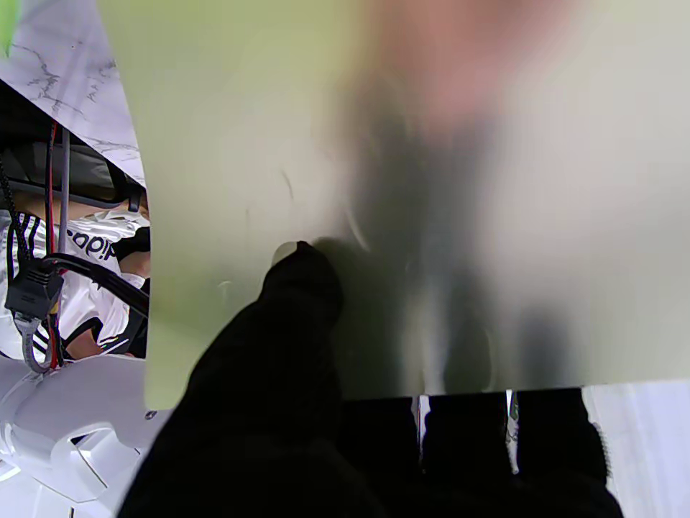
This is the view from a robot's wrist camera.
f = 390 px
(1) Find the depth of the surface at x=623, y=493.
Solution: 57.4 cm
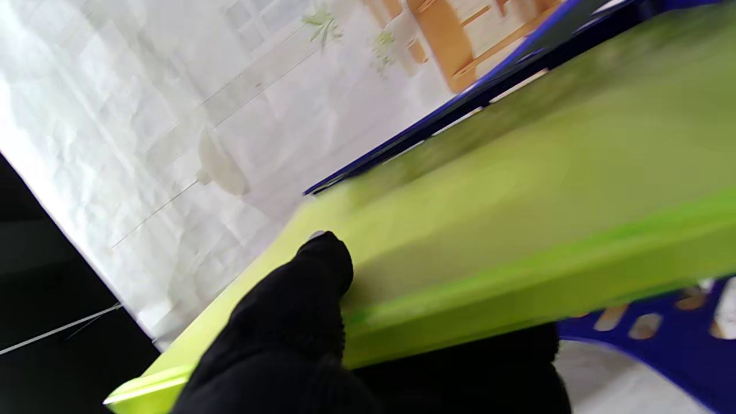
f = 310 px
(2) Find the depth of the surface at x=145, y=195.
Solution: 67.7 cm
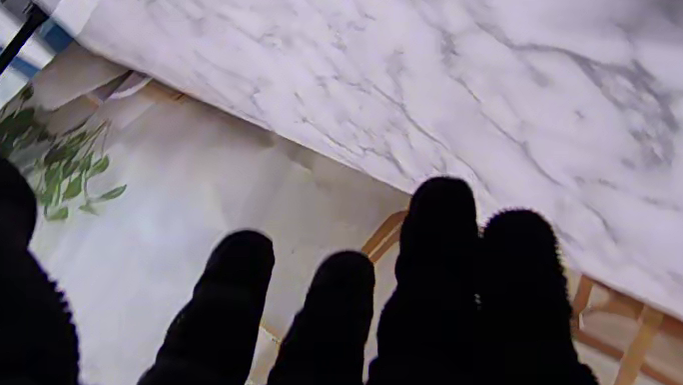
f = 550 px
(3) Find the depth of the surface at x=168, y=283.
Solution: 64.8 cm
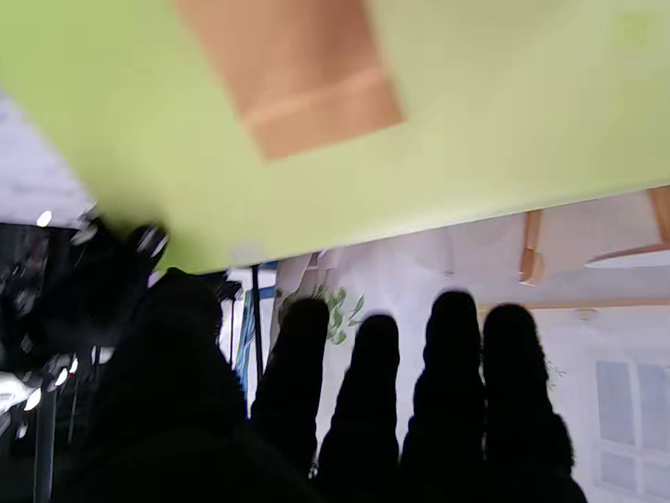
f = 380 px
(4) Find the depth of the surface at x=73, y=323.
Solution: 25.0 cm
